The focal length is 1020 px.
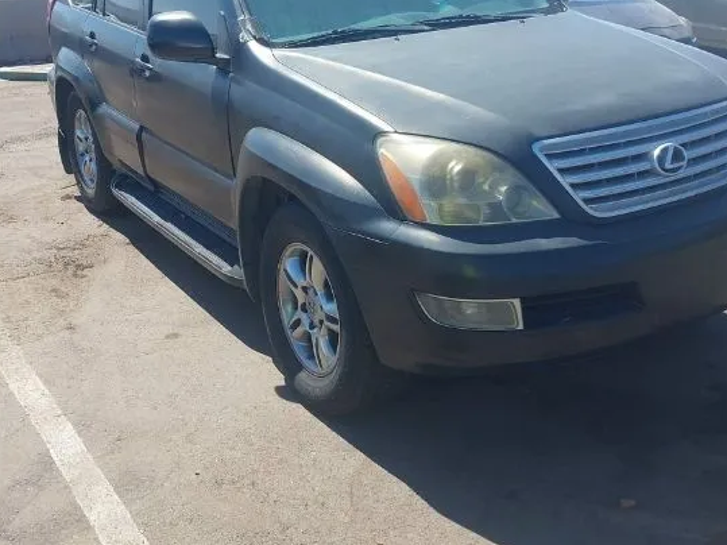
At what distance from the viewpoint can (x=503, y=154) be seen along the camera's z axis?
338 cm

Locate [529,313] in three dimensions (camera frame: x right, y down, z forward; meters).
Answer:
(0.54, 0.13, 3.34)

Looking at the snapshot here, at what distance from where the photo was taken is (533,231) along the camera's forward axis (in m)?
3.32

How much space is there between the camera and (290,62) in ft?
13.4

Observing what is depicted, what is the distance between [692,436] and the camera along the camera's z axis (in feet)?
12.5

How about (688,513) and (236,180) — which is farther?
(236,180)

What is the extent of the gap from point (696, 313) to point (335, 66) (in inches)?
64.7

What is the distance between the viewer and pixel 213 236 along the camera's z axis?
16.7 ft

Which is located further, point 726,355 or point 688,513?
point 726,355

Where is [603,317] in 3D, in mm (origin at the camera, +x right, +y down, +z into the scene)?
(791, 148, 3376)

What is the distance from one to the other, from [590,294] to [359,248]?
0.78 meters

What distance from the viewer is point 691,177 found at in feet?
11.8

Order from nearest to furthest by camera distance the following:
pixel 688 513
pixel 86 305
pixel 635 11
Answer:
pixel 688 513 → pixel 86 305 → pixel 635 11

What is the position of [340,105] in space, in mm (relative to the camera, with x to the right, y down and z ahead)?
(-83, -606, 3687)

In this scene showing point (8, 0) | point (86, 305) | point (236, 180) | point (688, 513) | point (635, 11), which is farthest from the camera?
point (8, 0)

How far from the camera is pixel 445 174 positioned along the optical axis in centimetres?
338

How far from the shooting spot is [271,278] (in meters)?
4.20

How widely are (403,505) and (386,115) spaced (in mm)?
1345

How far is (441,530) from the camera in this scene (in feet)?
11.0

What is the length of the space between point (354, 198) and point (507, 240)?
563 millimetres

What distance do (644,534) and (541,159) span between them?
4.07 feet

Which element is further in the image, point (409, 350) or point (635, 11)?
point (635, 11)

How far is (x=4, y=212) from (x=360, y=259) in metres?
4.43
